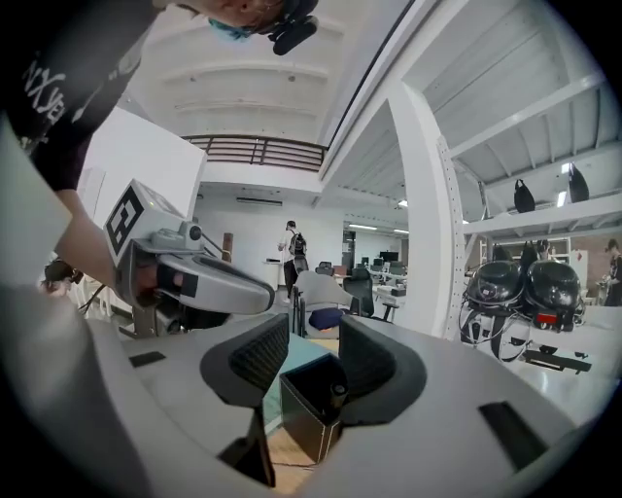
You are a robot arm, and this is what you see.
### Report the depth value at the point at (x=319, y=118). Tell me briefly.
The point at (x=319, y=118) appears at a camera distance of 406.8 cm.

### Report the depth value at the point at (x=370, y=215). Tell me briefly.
The point at (x=370, y=215) appears at a camera distance of 485.4 cm.

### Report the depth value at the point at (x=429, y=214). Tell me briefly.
The point at (x=429, y=214) appears at a camera distance of 64.9 cm.

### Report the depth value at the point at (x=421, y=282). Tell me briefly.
The point at (x=421, y=282) appears at a camera distance of 67.7 cm.

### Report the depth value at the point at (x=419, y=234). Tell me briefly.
The point at (x=419, y=234) appears at a camera distance of 71.3 cm.

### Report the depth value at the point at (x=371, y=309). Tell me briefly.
The point at (x=371, y=309) appears at a camera distance of 183.9 cm.

